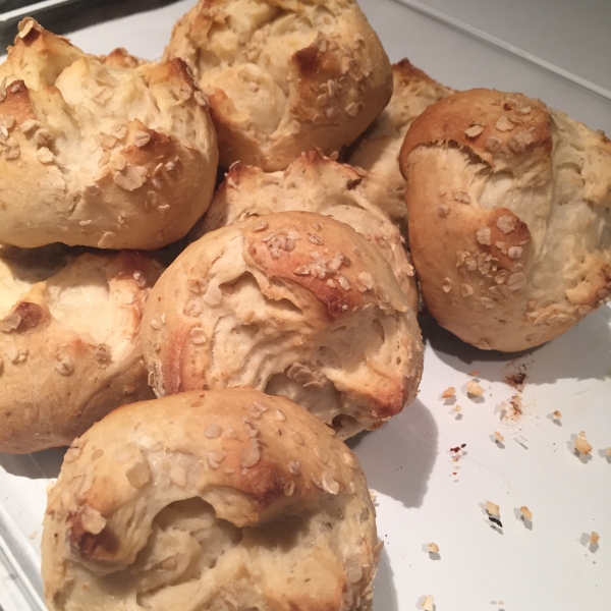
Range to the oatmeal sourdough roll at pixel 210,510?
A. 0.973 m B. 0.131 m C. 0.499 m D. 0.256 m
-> D
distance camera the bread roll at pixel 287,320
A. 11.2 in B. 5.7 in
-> A
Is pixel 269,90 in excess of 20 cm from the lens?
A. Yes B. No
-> A
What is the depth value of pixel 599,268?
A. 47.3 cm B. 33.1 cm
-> B
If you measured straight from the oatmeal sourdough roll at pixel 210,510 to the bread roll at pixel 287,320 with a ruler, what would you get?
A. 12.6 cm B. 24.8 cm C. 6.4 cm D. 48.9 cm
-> C
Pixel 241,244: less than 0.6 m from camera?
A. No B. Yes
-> B
